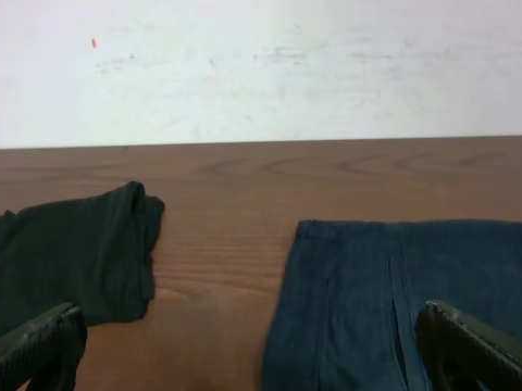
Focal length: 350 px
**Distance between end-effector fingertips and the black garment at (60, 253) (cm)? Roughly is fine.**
31 centimeters

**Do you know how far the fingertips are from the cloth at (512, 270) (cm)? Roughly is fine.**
35 centimeters

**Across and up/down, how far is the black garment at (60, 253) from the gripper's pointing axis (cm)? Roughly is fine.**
left by 19 centimeters / down by 13 centimeters

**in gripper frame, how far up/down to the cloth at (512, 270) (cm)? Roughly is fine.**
down by 14 centimeters

